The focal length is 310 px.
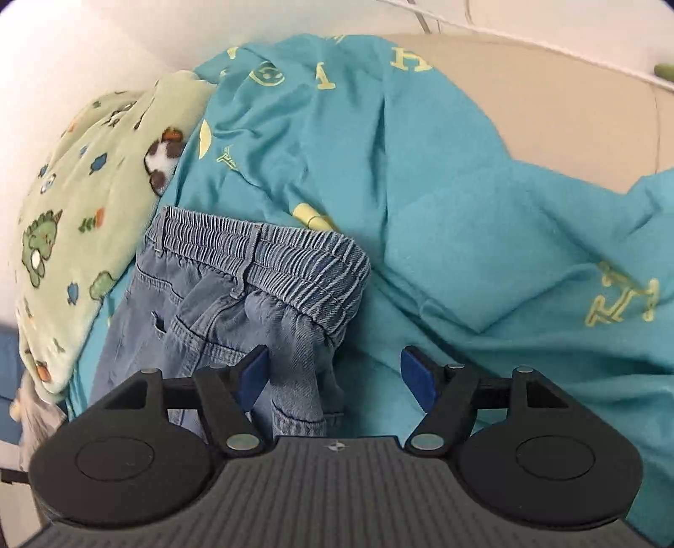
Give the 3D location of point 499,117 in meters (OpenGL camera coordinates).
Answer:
(0.121, 0.118, -0.192)

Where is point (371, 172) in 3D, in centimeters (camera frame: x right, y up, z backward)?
(2.3, 6.9, -20.3)

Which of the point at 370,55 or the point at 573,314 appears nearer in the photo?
the point at 573,314

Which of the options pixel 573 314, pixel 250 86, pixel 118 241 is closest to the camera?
pixel 573 314

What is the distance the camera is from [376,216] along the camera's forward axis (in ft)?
0.62

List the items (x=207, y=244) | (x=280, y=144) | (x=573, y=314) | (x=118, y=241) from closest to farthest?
(x=573, y=314), (x=207, y=244), (x=280, y=144), (x=118, y=241)

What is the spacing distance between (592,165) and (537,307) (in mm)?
115

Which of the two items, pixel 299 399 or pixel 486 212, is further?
pixel 486 212

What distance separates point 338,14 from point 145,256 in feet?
1.32

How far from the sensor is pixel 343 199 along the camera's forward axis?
20.9cm

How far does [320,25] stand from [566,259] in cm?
45.8

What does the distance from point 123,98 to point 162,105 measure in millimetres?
574

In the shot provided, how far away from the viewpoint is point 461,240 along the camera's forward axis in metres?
0.15

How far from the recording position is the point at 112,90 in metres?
0.73

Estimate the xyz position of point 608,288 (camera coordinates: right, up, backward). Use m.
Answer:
(0.134, -0.007, -0.113)

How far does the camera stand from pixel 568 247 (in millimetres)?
130

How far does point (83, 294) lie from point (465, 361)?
62.1cm

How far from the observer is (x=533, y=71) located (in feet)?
0.60

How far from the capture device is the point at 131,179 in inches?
16.22

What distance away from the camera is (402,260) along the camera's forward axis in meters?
0.17

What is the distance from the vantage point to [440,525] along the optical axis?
35 mm

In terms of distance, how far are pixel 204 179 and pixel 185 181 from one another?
2.89 inches

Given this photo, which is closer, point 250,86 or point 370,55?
point 370,55
